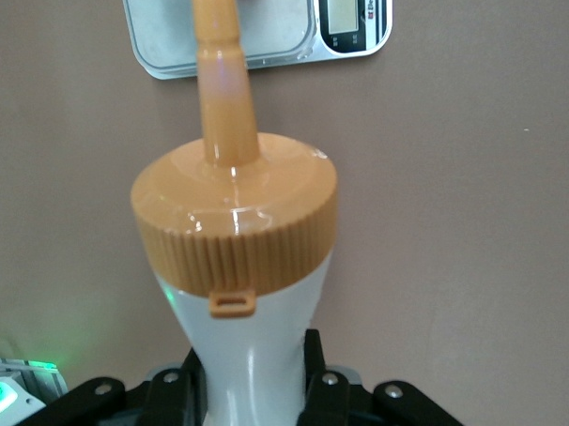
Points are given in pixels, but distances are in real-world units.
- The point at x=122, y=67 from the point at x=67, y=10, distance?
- ~2.7 in
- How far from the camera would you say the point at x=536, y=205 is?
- ~11.7 in
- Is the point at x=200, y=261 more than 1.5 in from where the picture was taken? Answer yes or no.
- yes
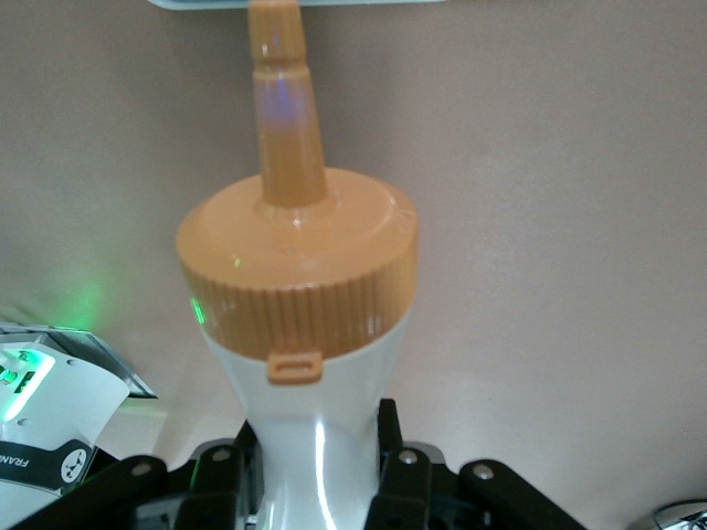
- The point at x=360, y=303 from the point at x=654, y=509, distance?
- ~39.5 in
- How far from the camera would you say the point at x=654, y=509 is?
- ~31.0 in
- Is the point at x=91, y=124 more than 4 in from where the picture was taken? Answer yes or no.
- yes
